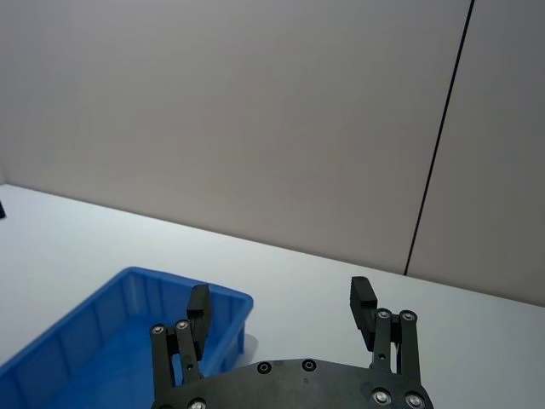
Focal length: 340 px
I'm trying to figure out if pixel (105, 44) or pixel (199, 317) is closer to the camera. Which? Pixel (199, 317).
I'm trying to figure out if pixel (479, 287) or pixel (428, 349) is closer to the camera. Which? Pixel (428, 349).
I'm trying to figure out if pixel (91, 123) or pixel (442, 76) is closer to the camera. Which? Pixel (442, 76).
